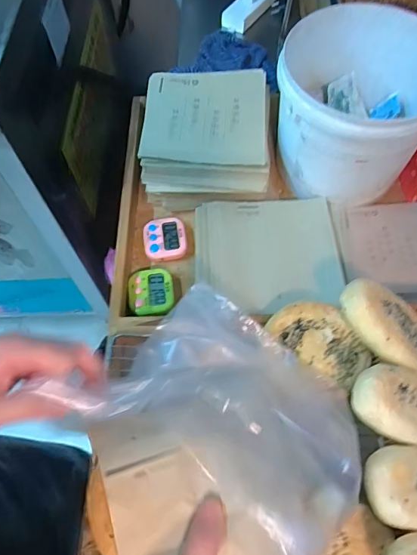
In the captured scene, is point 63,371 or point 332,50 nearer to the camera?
point 63,371

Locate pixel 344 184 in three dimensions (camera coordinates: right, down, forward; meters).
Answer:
(0.190, -0.130, 0.585)

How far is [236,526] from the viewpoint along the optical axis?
0.982 feet

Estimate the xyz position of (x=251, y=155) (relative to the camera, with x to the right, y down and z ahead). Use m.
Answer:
(0.059, -0.163, 0.562)

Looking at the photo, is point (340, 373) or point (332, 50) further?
point (332, 50)

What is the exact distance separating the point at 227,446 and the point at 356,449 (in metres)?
0.119

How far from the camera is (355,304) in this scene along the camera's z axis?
16.20 inches

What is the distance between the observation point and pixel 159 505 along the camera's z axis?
29.6cm

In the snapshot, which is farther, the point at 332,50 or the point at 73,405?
the point at 332,50

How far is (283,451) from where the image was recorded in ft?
1.083

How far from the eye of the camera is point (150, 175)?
1.922 feet

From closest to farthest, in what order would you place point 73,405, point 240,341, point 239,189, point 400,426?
1. point 73,405
2. point 400,426
3. point 240,341
4. point 239,189

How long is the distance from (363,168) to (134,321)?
351 mm

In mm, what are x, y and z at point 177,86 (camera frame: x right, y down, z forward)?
(-46, -283, 621)

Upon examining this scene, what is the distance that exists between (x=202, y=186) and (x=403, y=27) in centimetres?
33.8

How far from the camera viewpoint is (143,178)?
593mm

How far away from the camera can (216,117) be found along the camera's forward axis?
0.600 meters

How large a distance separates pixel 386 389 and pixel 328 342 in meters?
0.091

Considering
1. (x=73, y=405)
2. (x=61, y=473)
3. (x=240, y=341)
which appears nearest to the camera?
(x=73, y=405)

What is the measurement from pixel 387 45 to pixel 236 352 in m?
0.478

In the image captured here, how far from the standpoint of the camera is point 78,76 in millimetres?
924

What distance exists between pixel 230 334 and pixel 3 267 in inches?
32.64

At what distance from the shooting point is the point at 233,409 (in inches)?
13.25
